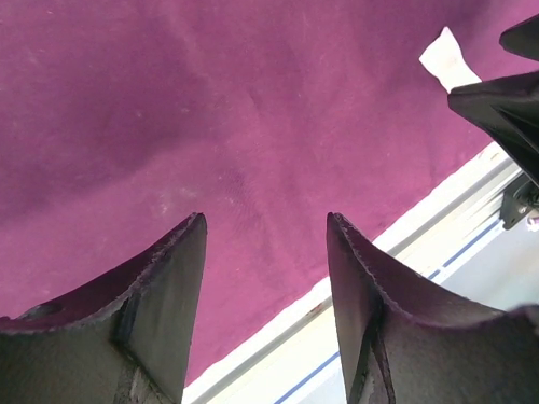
the cloth at (162,53) distance along gripper axis (centimetres): 4.5
L/R of the cloth at (162,53) w.r.t. gripper: left
